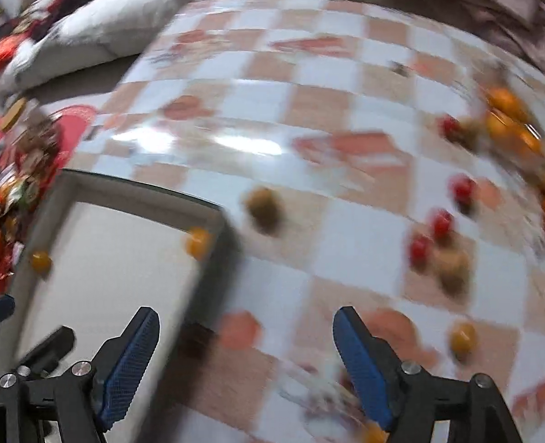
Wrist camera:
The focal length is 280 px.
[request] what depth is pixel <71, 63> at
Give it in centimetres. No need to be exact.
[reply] Maybe 116 centimetres.
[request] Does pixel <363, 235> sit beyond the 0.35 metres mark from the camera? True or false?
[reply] false
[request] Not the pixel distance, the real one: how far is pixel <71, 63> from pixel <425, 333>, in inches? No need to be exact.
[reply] Somewhere around 76 inches.
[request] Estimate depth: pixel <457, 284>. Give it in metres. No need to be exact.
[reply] That's 0.18 metres.
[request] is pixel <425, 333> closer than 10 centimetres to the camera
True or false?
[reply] false
